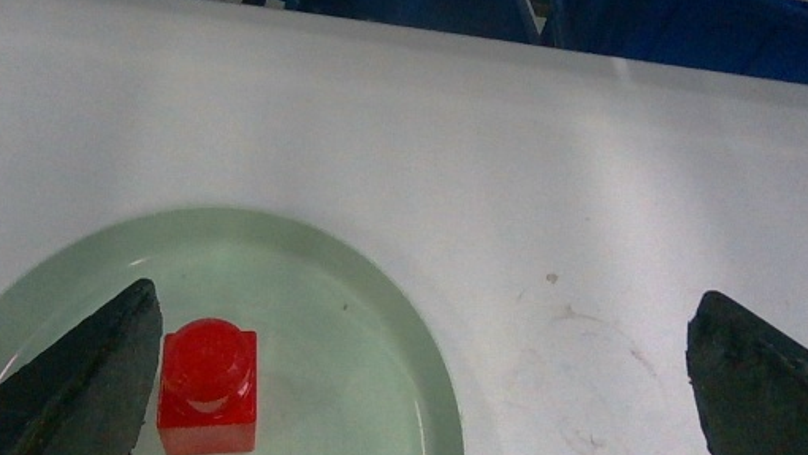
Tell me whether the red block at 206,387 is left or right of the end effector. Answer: With respect to the fingers, the red block at 206,387 is located on the left.
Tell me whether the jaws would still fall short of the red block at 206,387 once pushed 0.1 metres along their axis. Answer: no
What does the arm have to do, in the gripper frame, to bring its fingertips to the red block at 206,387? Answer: Measured from the fingertips in the end effector's frame, the red block at 206,387 lies 0.059 metres to the left, 0.084 metres down and 0.054 metres forward.
